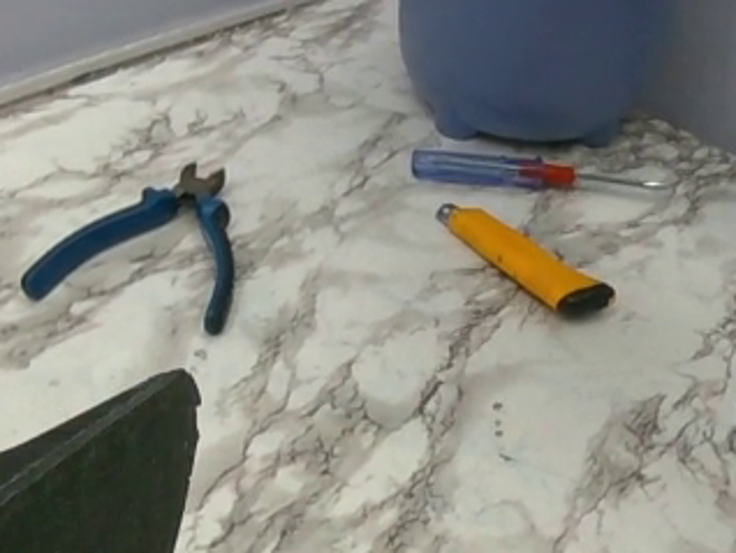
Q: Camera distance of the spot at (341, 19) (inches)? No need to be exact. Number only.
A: 34
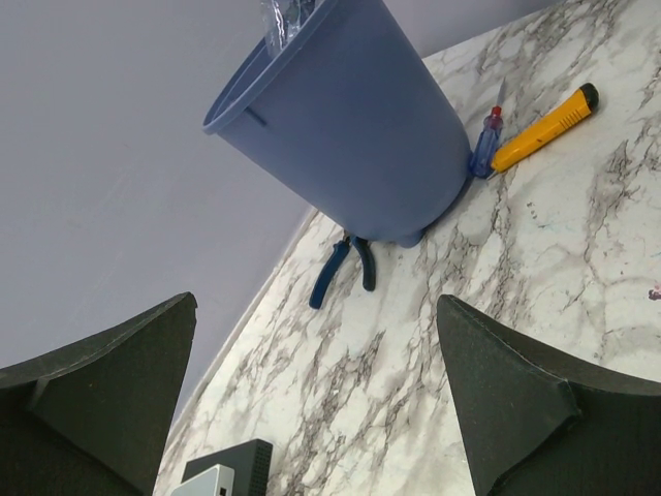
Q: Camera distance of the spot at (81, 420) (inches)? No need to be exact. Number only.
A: 3
